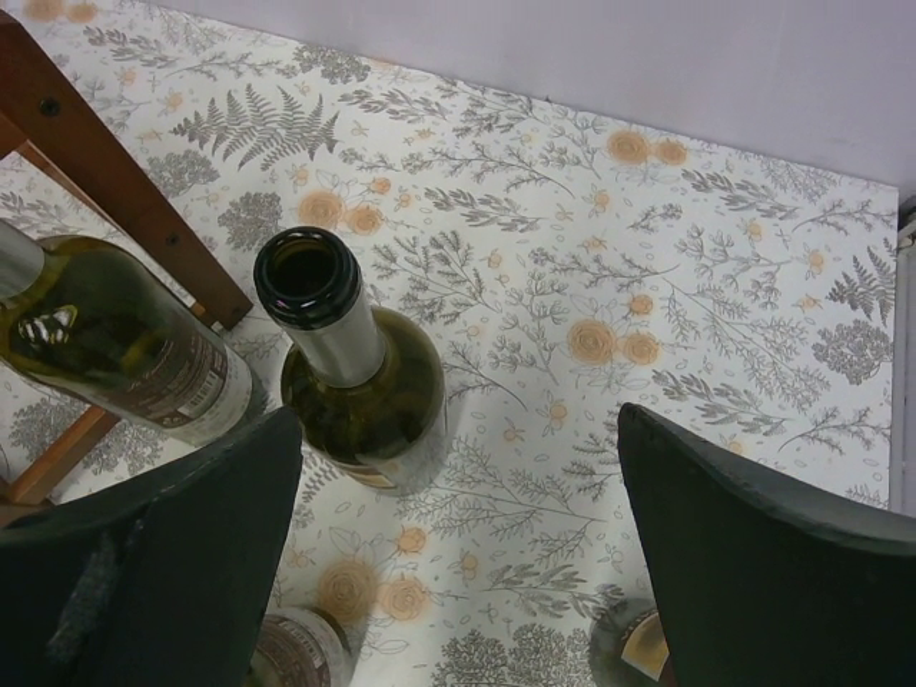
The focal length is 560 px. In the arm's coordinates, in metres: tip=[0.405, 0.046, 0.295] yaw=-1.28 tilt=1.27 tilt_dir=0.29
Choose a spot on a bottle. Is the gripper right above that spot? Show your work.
Bottle: pixel (93, 328)
Spot straight below the gripper: (454, 527)
Offset right in the image: about -0.160 m
Offset up in the image: about 0.064 m
Image right, in the arm's axes = (cos(yaw), sin(yaw)) = (cos(-1.28), sin(-1.28)) = (0.287, -0.958)
Image up, in the arm's axes = (-sin(yaw), cos(yaw)) = (0.958, 0.287)
Move = offset right * image right + offset up * image up = -0.160 * (0.287, -0.958) + 0.064 * (0.958, 0.287) = (0.015, 0.172) m
Goal = tip + move = (0.405, 0.046) + (0.015, 0.172) = (0.420, 0.218) m
Distance to move = sqrt(0.015^2 + 0.172^2) = 0.173 m
Lined up (within 0.02 m)? 0.173 >= 0.02, so no
